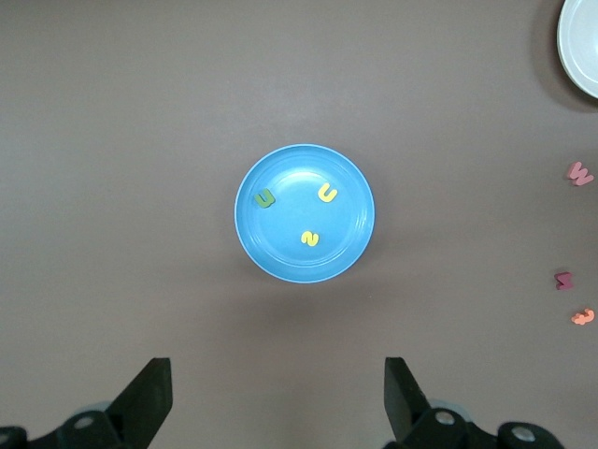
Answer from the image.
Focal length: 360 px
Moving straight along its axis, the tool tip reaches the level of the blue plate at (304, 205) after 36.9 centimeters.
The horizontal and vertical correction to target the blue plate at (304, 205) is 1.3 centimeters right and 6.4 centimeters up.
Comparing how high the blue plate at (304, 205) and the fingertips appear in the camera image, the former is higher.
